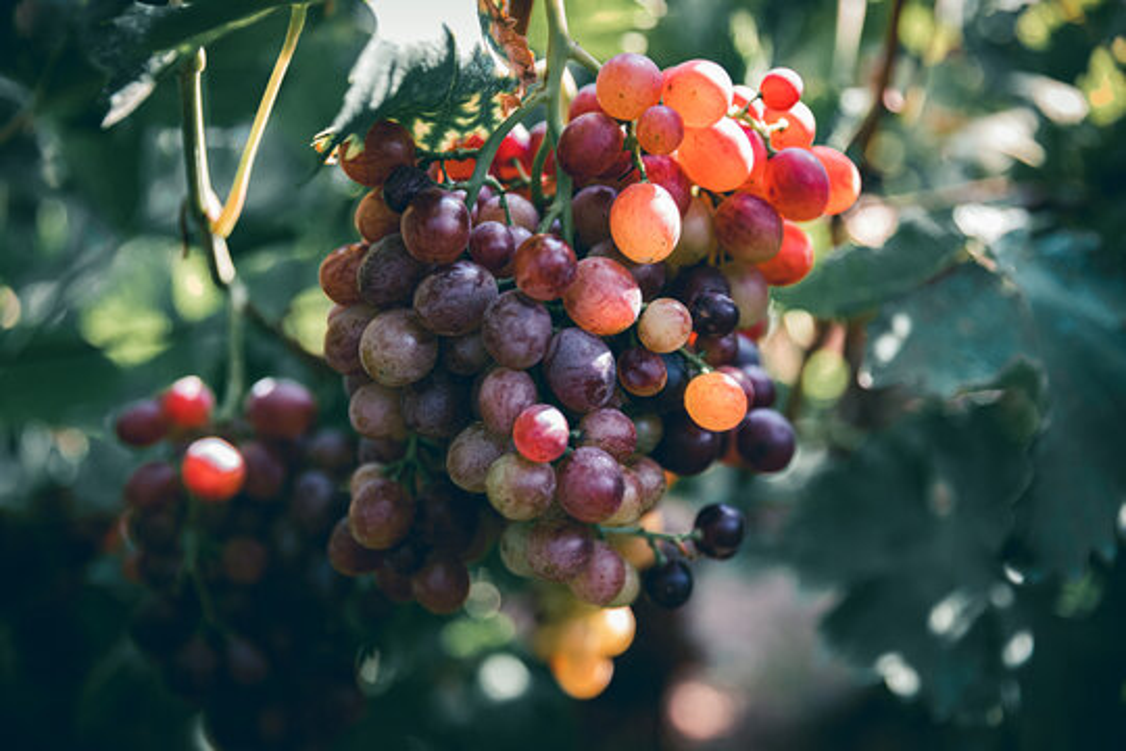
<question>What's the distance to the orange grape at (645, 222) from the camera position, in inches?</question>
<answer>9.3 inches or so.</answer>
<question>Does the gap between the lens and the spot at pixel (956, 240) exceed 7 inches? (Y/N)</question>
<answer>Y.</answer>
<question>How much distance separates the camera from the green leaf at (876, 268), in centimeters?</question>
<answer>Looks like 35.2 centimeters.</answer>
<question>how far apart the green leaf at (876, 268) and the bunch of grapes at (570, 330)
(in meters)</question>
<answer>Just about 0.150 meters.</answer>
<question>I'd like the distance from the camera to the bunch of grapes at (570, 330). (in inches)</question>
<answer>9.7 inches or so.</answer>
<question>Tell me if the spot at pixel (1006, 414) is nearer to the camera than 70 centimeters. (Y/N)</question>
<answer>Y.</answer>
